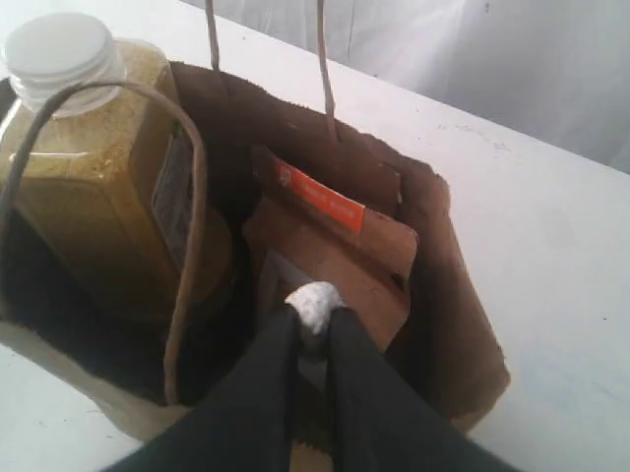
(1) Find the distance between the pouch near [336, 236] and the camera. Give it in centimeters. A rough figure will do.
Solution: 27 centimeters.
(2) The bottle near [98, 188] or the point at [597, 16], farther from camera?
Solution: The point at [597, 16].
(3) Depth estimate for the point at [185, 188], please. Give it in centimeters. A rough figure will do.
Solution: 27 centimeters.
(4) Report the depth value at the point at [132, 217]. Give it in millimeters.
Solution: 209 millimeters.
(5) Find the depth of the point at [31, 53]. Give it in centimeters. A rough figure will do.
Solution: 18 centimeters.
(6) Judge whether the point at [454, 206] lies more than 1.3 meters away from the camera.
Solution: No.
